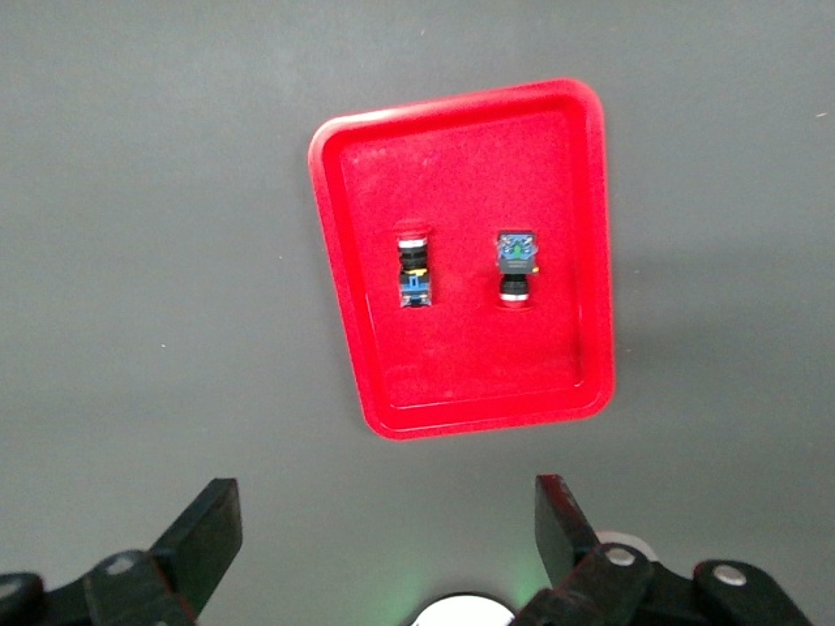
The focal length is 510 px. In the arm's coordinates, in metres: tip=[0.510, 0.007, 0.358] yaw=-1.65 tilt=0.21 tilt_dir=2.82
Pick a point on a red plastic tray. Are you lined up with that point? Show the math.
Red plastic tray: at (380, 393)
Where the gripper would land: (427, 281)
Error right in the picture ≈ -0.055 m
Error up in the picture ≈ -0.130 m
Picture right, in the arm's axes = (cos(yaw), sin(yaw)) = (cos(-1.65), sin(-1.65)) = (-0.079, -0.997)
Picture up, in the arm's axes = (-sin(yaw), cos(yaw)) = (0.997, -0.079)
Move = error right * picture right + error up * picture up = -0.055 * (-0.079, -0.997) + (-0.130) * (0.997, -0.079) = (-0.125, 0.065) m
New position = tip + move = (0.510, 0.007) + (-0.125, 0.065) = (0.385, 0.072) m
Length of the move = sqrt((-0.125)^2 + 0.065^2) = 0.141 m
Lined up (within 0.02 m)? 0.141 >= 0.02, so no
